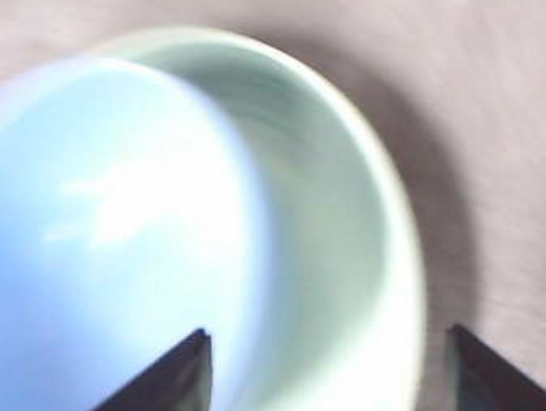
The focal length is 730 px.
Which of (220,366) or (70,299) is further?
(70,299)

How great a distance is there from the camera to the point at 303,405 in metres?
0.220

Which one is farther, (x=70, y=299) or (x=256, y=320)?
(x=70, y=299)

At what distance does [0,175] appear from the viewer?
0.254 m

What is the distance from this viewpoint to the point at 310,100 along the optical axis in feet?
0.742

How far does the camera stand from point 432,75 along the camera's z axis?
9.13 inches

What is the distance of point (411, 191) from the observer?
0.748 ft

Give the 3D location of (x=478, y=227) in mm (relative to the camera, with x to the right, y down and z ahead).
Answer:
(61, 7, 214)

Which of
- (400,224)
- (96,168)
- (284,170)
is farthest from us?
(96,168)

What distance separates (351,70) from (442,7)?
37mm

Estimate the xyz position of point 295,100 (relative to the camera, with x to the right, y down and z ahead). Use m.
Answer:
(0.007, -0.034, 0.234)

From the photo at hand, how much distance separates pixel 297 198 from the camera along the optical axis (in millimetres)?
225

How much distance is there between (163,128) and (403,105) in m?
0.079

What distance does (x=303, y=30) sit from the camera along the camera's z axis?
0.862 feet

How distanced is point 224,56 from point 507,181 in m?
0.106

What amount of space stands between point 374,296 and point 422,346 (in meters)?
0.020

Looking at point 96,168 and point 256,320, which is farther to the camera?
point 96,168

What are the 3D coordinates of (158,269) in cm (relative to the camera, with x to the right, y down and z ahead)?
(-3.9, 2.2, 25.6)

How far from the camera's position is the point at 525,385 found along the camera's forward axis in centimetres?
9.8

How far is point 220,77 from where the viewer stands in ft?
0.862

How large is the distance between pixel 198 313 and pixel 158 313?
1.5 cm

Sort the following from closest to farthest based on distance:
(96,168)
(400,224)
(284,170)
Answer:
(400,224)
(284,170)
(96,168)

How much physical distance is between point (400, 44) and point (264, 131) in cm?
5.4
